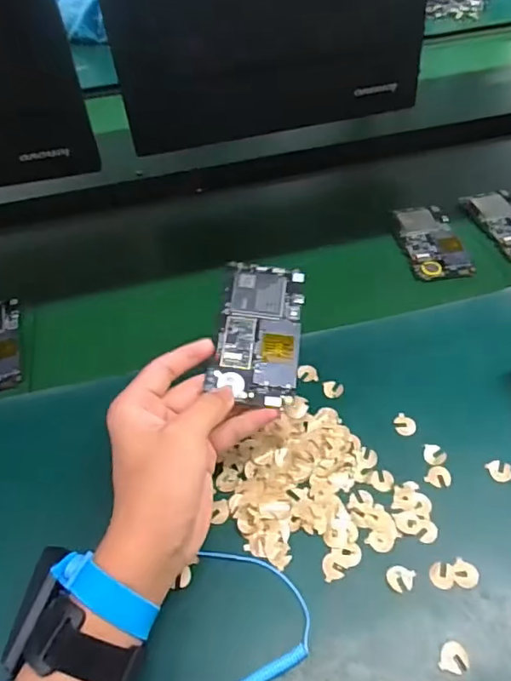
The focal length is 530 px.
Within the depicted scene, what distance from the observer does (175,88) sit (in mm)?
638

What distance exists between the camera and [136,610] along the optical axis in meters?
0.316

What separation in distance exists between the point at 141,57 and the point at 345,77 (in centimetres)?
25.9

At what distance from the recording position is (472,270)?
22.44 inches

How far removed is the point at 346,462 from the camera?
0.427 metres

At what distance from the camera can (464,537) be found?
38.9cm

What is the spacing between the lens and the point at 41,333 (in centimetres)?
54.8

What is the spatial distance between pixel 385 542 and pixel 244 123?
0.544 metres

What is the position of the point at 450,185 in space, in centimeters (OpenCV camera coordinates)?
(75.3, -59.9, 203.5)

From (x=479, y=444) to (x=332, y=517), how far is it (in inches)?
5.48

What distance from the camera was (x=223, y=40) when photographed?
2.085ft

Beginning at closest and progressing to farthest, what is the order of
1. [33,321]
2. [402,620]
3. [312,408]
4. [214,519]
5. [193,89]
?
[402,620]
[214,519]
[312,408]
[33,321]
[193,89]

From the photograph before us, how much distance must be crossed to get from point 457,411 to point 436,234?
24.1 cm

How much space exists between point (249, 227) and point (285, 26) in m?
0.367

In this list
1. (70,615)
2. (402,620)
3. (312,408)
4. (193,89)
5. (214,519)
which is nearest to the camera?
(70,615)

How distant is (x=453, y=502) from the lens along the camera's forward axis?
406mm

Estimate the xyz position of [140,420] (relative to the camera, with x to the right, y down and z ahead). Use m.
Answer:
(-0.074, 0.051, 0.339)

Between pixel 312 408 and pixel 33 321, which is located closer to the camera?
pixel 312 408

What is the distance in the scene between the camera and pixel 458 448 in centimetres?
43.4

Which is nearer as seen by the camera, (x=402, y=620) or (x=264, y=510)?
(x=402, y=620)

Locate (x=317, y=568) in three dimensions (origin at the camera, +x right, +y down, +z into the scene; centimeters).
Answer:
(4.4, 16.3, 37.8)

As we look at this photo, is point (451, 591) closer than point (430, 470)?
Yes

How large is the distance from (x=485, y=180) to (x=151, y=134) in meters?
1.665
